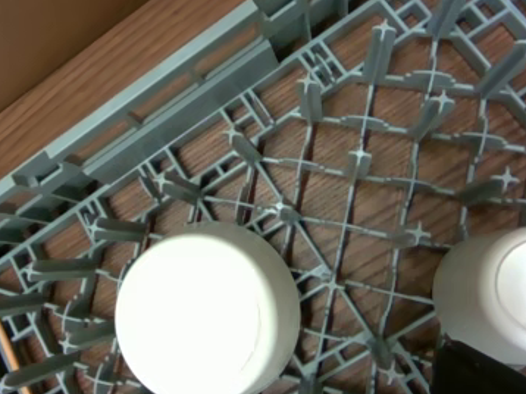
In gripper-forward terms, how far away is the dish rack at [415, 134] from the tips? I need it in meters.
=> 0.245 m.
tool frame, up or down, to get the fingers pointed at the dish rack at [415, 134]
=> Down.
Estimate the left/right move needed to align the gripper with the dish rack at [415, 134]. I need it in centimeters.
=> 14.5 cm right.
